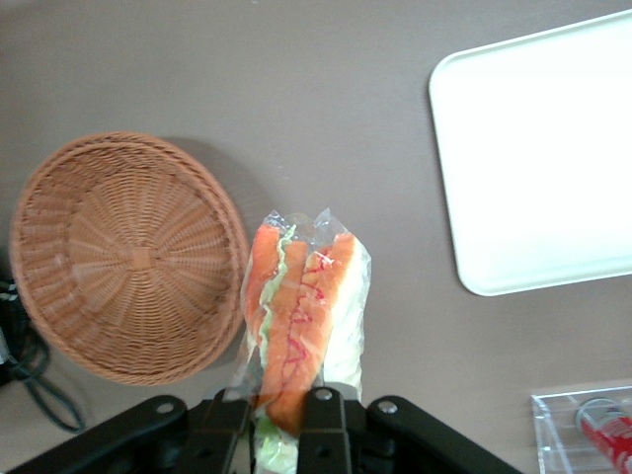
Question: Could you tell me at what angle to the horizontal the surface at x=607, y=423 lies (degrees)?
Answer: 80

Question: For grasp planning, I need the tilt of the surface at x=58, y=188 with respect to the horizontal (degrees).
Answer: 59

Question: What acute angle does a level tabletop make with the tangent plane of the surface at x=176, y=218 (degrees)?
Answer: 1

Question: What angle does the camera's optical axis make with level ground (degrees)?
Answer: 79

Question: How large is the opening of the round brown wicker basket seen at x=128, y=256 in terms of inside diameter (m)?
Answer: 0.274

